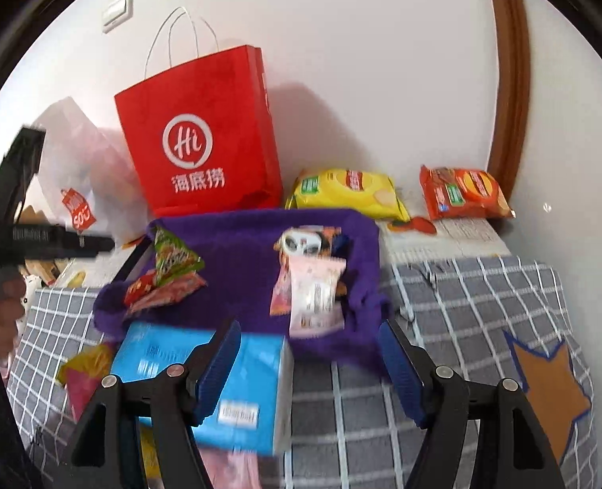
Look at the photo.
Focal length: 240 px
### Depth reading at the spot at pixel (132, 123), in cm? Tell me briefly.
Approximately 27.4 centimetres.

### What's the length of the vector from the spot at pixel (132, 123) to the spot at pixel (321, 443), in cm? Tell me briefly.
Straight line: 45.7 centimetres.

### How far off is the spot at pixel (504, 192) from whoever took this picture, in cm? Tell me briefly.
Roughly 39.9 centimetres.

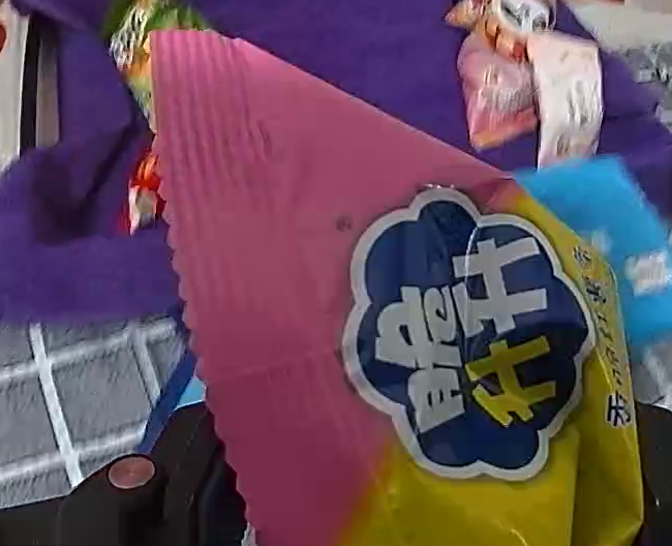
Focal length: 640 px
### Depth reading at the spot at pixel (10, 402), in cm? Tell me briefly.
Approximately 22.5 centimetres.

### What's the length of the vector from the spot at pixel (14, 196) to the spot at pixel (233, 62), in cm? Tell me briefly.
Straight line: 18.8 centimetres.

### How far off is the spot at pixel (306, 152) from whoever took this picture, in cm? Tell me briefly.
Roughly 7.9 centimetres.

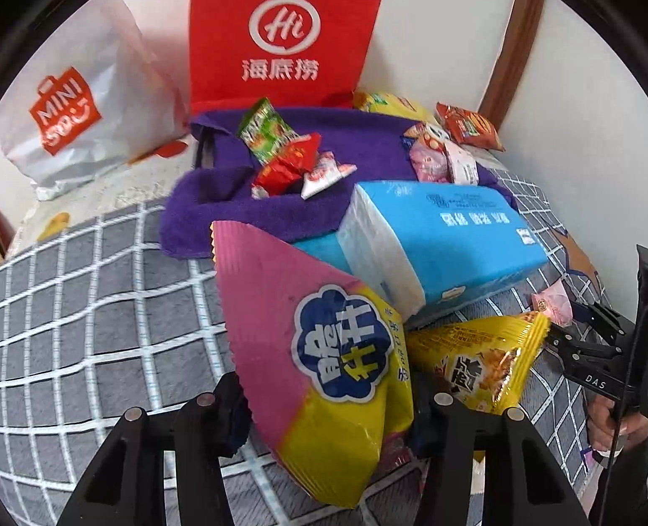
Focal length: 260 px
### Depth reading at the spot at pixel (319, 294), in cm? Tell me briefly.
Approximately 8.0 centimetres.

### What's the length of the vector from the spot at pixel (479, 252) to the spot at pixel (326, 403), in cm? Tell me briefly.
Straight line: 12.4 centimetres.

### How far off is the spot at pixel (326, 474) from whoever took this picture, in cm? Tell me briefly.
Roughly 5.8 centimetres.

